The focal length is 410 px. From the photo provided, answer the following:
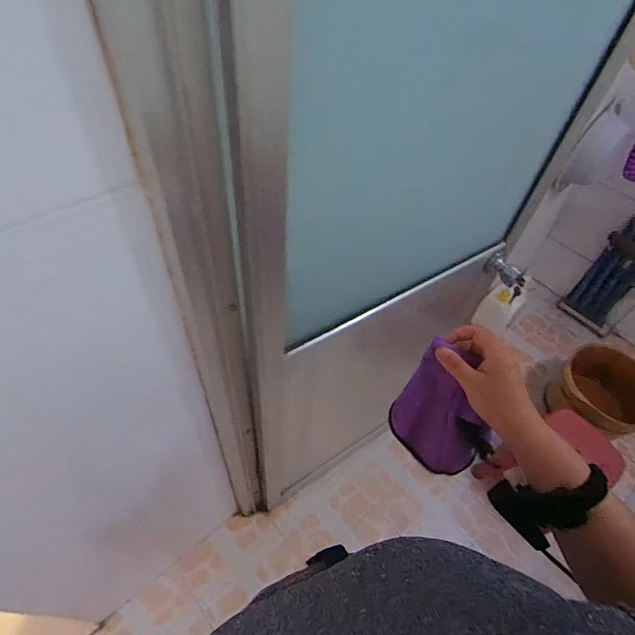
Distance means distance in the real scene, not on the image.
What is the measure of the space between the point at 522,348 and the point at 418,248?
1015 mm

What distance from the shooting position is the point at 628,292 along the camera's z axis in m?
1.603

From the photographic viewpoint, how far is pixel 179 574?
1141mm

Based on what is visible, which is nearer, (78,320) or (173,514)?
(78,320)

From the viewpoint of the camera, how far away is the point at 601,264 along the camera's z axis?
161.7cm

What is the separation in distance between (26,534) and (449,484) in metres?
1.142

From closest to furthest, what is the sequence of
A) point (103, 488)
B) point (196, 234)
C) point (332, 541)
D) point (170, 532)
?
point (196, 234) < point (103, 488) < point (170, 532) < point (332, 541)

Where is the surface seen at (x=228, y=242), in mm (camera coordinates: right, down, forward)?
(-103, -86, 469)

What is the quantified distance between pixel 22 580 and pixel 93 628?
0.309m

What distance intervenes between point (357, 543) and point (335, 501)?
0.462 ft

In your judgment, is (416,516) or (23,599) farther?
(416,516)

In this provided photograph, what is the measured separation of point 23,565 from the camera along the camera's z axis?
0.898m

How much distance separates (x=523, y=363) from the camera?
165.6 centimetres

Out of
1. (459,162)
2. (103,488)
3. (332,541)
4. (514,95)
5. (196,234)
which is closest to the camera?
(196,234)

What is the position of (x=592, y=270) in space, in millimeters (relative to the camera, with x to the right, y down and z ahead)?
(1120, -191, 1656)

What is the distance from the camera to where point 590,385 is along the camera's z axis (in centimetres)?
146.3

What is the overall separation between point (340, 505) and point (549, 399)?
825 millimetres

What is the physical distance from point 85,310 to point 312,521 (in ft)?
3.000

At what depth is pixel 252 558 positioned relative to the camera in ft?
3.991

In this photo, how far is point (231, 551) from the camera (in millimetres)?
1210

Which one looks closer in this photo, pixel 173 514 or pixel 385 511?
pixel 173 514

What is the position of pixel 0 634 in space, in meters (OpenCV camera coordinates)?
(-0.788, 0.788, 1.012)

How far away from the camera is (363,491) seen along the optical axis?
4.367ft
